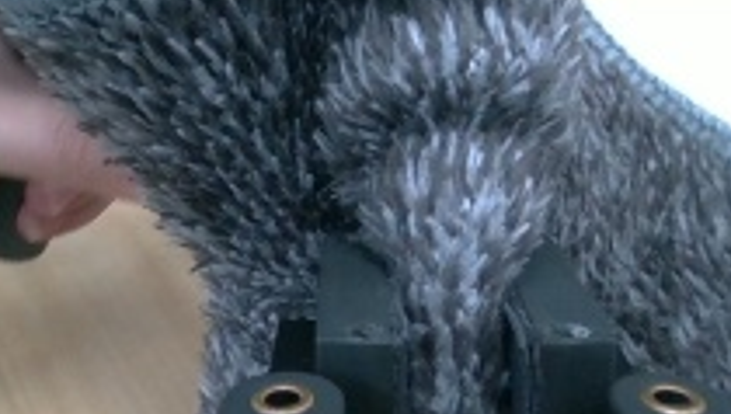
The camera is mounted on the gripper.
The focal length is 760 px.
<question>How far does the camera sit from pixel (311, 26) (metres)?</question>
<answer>~0.091 m.</answer>
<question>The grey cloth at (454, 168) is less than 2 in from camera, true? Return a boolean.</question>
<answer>False</answer>
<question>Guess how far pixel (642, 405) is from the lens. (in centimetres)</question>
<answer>~6.9 cm.</answer>
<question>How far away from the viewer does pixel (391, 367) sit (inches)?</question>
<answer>~2.9 in.</answer>
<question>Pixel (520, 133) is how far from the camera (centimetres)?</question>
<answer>~8.8 cm.</answer>
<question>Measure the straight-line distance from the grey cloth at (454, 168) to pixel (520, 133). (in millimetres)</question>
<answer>~9 mm.</answer>
